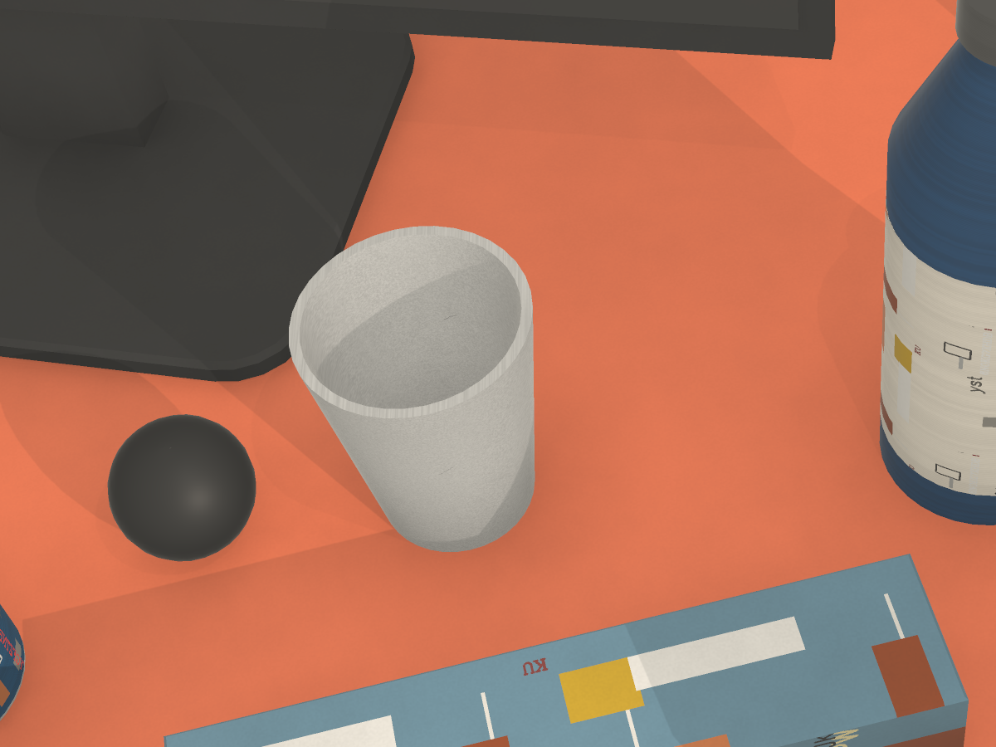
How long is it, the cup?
9.4 cm
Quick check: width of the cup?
6.1 cm
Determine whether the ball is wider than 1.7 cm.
yes
